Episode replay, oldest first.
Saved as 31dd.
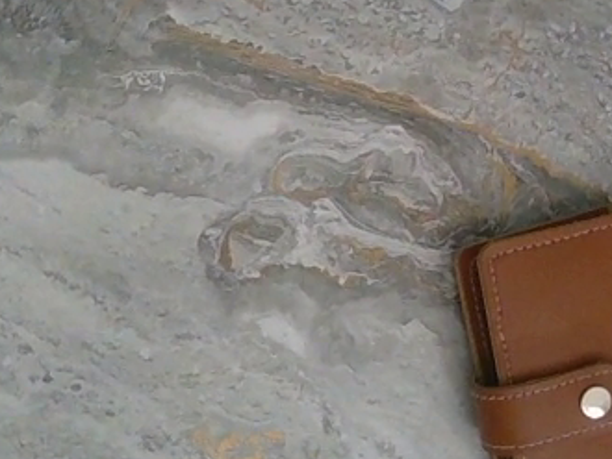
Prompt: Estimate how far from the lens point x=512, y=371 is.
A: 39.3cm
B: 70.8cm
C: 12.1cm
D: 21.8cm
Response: D

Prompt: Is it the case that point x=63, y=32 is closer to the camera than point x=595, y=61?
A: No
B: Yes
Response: B

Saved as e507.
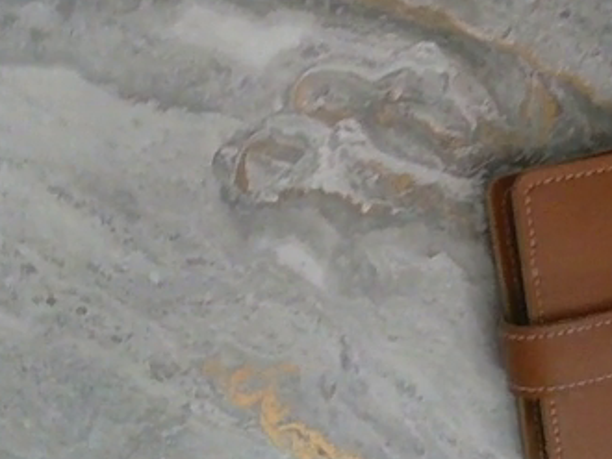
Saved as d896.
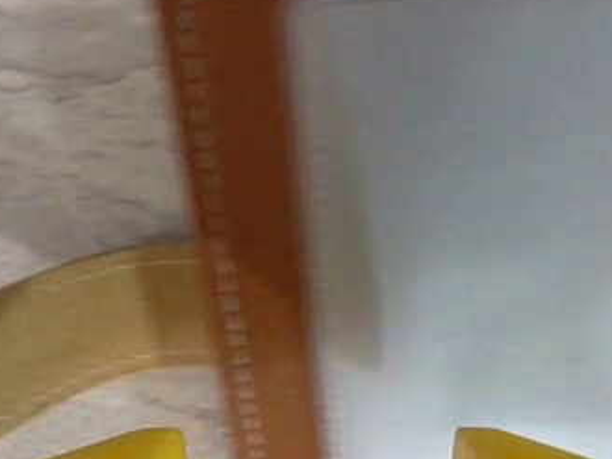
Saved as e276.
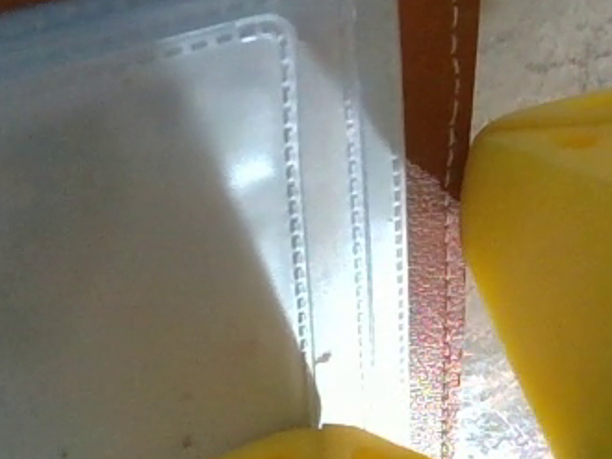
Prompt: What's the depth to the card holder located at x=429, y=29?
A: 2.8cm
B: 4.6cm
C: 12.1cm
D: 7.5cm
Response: D

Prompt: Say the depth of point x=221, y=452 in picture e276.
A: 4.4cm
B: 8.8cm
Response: B

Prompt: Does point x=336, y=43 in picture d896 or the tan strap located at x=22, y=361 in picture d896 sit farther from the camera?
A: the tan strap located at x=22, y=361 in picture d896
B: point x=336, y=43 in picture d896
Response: A

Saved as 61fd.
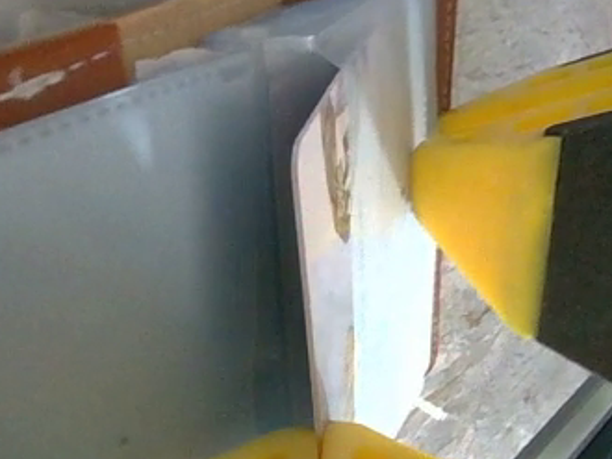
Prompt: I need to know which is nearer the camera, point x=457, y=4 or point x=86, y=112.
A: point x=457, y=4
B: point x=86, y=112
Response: B

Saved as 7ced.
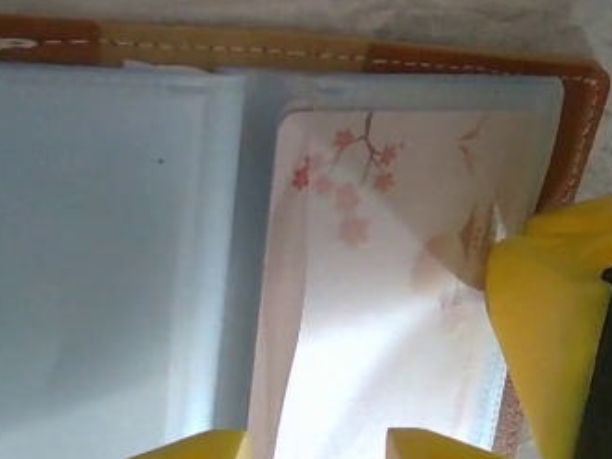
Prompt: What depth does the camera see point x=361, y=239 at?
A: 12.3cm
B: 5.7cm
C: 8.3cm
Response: A

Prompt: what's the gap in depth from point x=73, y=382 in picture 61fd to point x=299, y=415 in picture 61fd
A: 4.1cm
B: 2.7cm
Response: B

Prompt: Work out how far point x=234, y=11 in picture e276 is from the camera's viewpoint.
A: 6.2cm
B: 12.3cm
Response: A

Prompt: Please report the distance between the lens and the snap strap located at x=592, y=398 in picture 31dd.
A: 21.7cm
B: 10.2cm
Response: A

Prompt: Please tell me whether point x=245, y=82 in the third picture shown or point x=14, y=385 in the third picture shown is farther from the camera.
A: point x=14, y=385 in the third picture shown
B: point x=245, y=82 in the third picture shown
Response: A

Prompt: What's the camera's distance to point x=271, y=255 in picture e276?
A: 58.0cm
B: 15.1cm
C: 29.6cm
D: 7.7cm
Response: D

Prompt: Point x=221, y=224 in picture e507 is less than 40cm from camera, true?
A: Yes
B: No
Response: A

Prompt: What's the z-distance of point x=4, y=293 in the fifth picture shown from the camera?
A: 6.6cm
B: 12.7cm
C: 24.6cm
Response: A

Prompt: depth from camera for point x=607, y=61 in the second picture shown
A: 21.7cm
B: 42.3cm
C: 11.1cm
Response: A

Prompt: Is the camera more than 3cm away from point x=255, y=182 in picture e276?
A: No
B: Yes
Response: B

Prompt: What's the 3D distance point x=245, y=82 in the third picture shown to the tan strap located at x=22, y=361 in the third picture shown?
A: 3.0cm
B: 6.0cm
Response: B

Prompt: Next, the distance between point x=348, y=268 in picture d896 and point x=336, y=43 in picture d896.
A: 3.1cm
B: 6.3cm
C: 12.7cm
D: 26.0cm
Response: A

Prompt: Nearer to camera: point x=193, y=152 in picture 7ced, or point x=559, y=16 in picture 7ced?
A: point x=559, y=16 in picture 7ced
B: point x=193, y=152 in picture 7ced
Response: B

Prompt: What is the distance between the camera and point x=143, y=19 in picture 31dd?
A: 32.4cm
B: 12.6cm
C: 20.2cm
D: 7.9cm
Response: C

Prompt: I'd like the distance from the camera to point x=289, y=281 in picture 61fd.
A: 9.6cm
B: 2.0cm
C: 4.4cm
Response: A

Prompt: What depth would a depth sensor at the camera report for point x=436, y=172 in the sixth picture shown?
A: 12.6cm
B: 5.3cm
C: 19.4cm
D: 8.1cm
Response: A

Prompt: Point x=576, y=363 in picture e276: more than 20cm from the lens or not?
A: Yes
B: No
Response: B

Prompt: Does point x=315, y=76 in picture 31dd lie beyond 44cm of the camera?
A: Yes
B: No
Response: B

